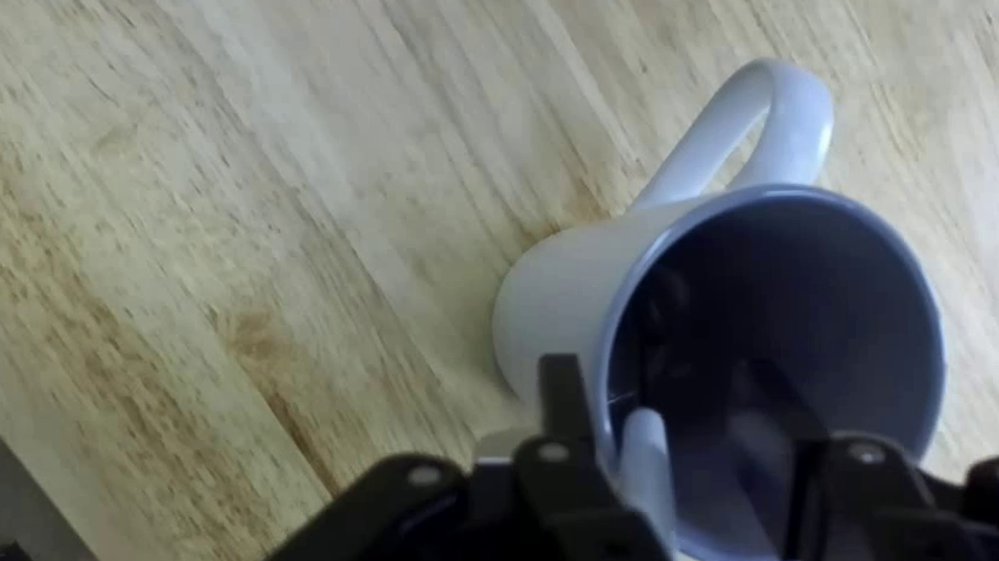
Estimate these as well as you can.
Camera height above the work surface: 29.6 cm
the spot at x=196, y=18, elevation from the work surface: 0.0 cm
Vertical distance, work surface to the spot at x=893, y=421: 12.1 cm
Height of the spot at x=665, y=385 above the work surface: 1.8 cm
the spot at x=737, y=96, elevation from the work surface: 7.6 cm
